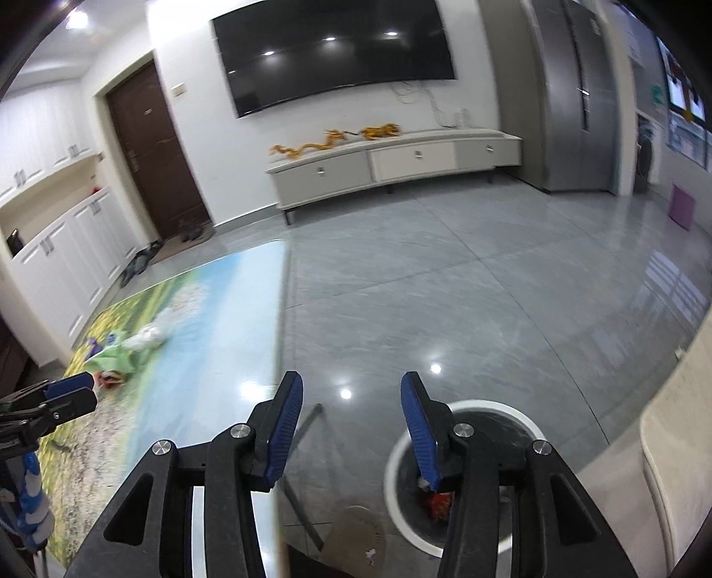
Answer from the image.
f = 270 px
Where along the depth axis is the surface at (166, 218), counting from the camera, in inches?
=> I'd say 91.2 inches.
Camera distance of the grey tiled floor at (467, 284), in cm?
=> The depth is 97.7 centimetres.
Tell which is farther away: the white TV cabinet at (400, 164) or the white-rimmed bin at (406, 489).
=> The more distant is the white TV cabinet.
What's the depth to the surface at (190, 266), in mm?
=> The surface at (190, 266) sits about 1699 millimetres away.
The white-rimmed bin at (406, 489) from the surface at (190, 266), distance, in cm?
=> About 191.5 centimetres apart.
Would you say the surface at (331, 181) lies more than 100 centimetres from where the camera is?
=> yes
